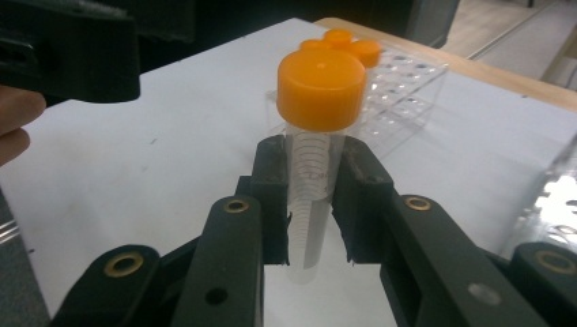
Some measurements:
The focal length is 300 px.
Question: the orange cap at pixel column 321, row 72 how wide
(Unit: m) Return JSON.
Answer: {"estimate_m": 0.018}

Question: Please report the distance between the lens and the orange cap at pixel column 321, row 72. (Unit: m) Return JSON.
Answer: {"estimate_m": 0.060}

